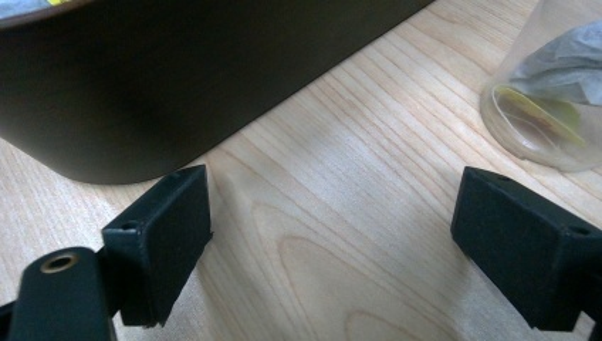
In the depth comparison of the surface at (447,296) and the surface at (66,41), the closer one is the surface at (66,41).
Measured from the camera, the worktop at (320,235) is 100 mm away.
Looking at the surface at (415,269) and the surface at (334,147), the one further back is the surface at (334,147).
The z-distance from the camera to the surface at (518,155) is 112 mm.
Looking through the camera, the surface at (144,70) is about 74 mm away.
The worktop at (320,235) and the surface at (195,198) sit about 41 mm from each other.
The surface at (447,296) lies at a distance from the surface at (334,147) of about 61 mm.
